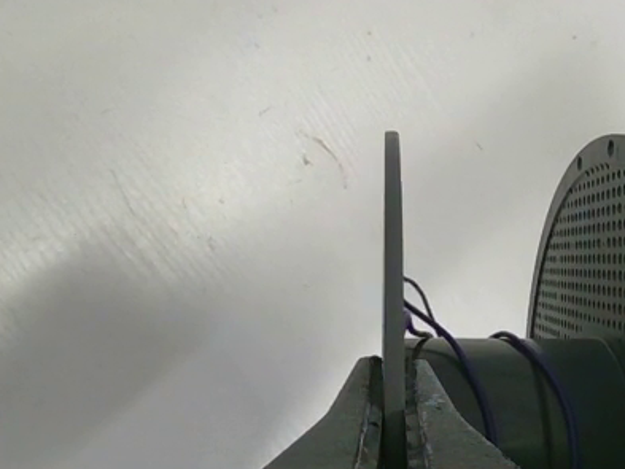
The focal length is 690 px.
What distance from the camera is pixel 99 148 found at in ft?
1.18

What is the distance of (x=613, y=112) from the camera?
1.888 feet

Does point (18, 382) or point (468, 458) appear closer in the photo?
point (468, 458)

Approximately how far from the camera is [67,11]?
14.24 inches

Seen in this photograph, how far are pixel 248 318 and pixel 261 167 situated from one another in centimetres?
8.5

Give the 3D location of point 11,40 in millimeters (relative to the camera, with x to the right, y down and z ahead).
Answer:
(-136, -88, 347)

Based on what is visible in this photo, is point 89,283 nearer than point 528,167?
Yes

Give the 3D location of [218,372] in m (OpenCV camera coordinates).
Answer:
(-0.049, 0.074, 0.371)

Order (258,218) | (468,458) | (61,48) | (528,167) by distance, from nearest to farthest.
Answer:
(468,458) → (61,48) → (258,218) → (528,167)

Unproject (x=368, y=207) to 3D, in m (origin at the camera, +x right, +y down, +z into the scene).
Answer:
(0.036, -0.016, 0.434)

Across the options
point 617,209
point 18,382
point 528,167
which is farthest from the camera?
point 528,167

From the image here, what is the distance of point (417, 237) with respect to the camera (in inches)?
17.72

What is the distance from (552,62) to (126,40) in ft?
1.09

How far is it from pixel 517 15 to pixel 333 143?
21.0cm

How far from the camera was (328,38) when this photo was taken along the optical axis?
1.432 feet

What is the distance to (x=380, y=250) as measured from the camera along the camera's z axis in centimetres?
43.4

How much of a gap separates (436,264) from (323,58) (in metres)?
0.15

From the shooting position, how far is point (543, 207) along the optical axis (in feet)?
1.69

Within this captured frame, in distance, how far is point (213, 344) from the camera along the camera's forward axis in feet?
1.22

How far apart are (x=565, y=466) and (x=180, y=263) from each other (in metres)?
0.25

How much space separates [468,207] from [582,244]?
27.7 cm

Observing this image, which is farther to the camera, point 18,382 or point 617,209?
point 18,382

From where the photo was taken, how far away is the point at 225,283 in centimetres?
38.0
